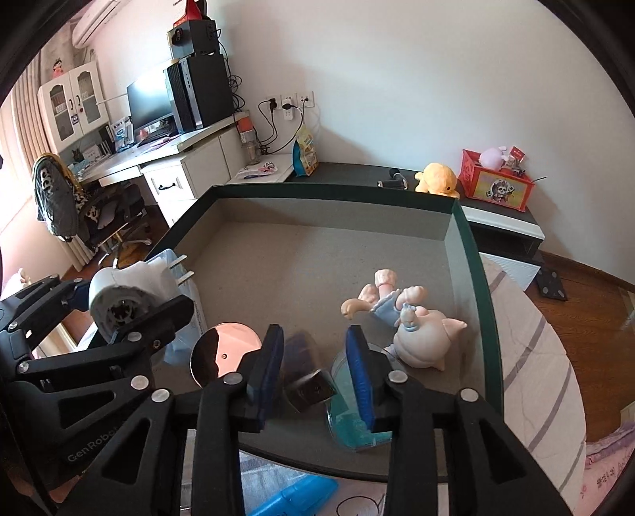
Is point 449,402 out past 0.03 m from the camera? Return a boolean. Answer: True
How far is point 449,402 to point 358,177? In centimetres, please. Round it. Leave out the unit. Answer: 108
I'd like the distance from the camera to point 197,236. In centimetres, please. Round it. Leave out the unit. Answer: 25
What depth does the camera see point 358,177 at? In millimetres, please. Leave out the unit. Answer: 1029
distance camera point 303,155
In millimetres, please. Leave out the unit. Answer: 1029
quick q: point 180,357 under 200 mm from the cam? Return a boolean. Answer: True
